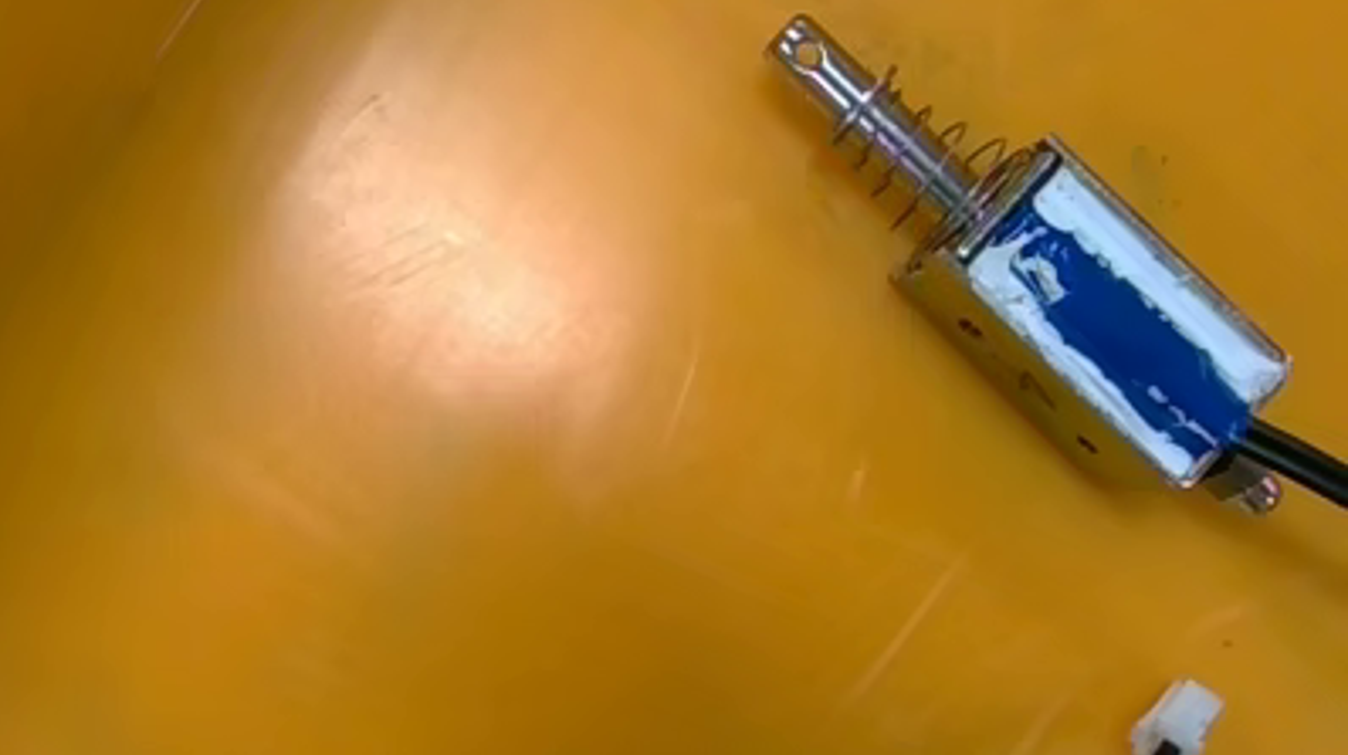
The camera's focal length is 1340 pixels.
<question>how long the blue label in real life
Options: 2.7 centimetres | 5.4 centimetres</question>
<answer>2.7 centimetres</answer>
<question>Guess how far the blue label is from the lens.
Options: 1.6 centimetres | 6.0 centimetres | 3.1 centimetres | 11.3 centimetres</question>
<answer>11.3 centimetres</answer>
